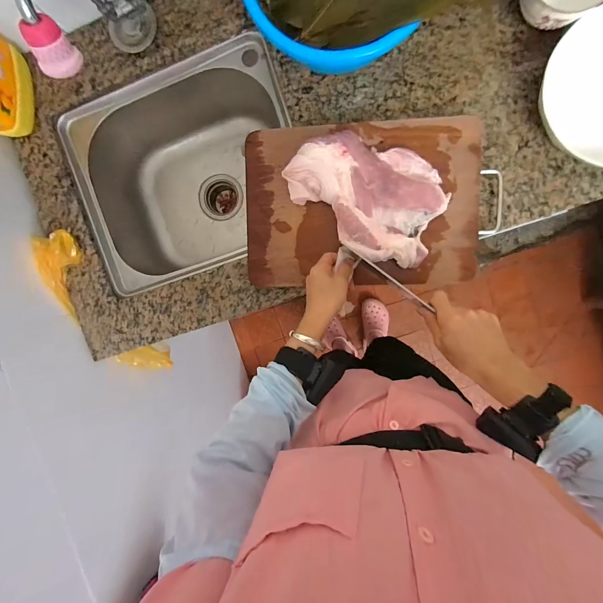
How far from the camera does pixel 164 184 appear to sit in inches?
27.83

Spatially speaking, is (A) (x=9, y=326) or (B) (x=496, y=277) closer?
(A) (x=9, y=326)

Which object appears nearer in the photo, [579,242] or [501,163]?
[501,163]

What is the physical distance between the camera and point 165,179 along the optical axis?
70.2cm

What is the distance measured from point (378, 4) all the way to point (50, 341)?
758 mm

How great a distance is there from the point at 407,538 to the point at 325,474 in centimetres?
7.3

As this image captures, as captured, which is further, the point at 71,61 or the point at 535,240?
the point at 535,240

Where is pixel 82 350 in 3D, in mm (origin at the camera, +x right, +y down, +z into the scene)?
(-451, 102, 627)

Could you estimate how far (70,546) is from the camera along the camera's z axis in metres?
0.58

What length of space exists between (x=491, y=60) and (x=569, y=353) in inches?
47.99

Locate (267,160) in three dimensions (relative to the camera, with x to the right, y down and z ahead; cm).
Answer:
(-5.6, -23.2, 50.1)

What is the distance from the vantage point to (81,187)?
58.5 centimetres

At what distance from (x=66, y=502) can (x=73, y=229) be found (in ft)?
1.70

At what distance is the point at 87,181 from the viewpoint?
1.943 ft

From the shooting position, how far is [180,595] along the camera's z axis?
0.21 meters

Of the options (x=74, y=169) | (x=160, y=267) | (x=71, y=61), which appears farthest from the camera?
(x=160, y=267)

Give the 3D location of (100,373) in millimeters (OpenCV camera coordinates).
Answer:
(-440, 158, 667)

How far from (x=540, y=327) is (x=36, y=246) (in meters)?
1.64

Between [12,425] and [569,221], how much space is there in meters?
1.76

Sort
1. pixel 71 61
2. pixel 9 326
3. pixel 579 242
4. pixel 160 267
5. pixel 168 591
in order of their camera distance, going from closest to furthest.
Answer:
pixel 168 591 < pixel 71 61 < pixel 9 326 < pixel 160 267 < pixel 579 242

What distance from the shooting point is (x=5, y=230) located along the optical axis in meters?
0.53

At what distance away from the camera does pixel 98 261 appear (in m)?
0.58

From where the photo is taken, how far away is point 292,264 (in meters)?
0.51
